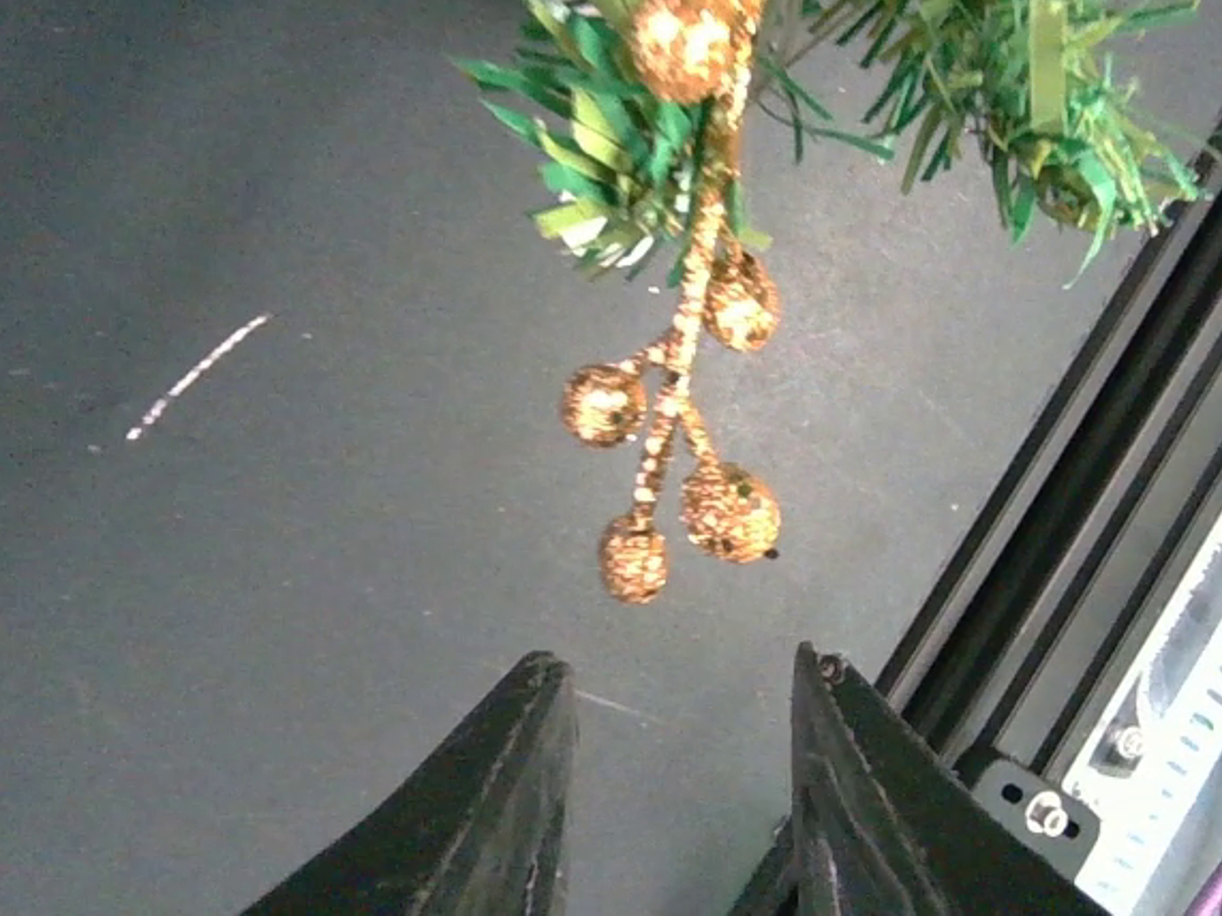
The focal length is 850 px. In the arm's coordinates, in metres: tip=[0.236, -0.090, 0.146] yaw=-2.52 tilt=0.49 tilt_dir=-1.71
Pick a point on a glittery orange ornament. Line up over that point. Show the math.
Glittery orange ornament: pixel (632, 557)
Where the gripper would land: (514, 482)
Gap right in the picture ≈ -0.009 m (measured in the arm's xy plane; from this camera angle, the point appears right of the landing spot)
Gap up in the picture ≈ 0.019 m (measured in the arm's xy plane; from this camera angle, the point appears below the landing spot)
Picture right, in the arm's axes = (cos(yaw), sin(yaw)) = (cos(-2.52), sin(-2.52)) = (-0.813, -0.582)
Picture up, in the arm's axes = (-sin(yaw), cos(yaw)) = (0.582, -0.813)
Move = gap right * picture right + gap up * picture up = -0.009 * (-0.813, -0.582) + 0.019 * (0.582, -0.813) = (0.018, -0.010) m
Target = tip + move = (0.236, -0.090) + (0.018, -0.010) = (0.254, -0.100) m
Distance to move = sqrt(0.018^2 + (-0.010)^2) = 0.021 m
Already lined up (within 0.02 m)? 0.021 >= 0.02, so no
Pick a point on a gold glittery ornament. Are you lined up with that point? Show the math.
Gold glittery ornament: pixel (732, 518)
Where the gripper would land: (514, 482)
Gap right in the picture ≈ -0.003 m
Gap up in the picture ≈ 0.025 m (measured in the arm's xy plane; from this camera angle, the point appears below the landing spot)
Picture right, in the arm's axes = (cos(yaw), sin(yaw)) = (cos(-2.52), sin(-2.52)) = (-0.813, -0.582)
Picture up, in the arm's axes = (-sin(yaw), cos(yaw)) = (0.582, -0.813)
Move = gap right * picture right + gap up * picture up = -0.003 * (-0.813, -0.582) + 0.025 * (0.582, -0.813) = (0.017, -0.019) m
Target = tip + move = (0.236, -0.090) + (0.017, -0.019) = (0.253, -0.109) m
Distance to move = sqrt(0.017^2 + (-0.019)^2) = 0.025 m
Lined up (within 0.02 m)? 0.025 >= 0.02, so no
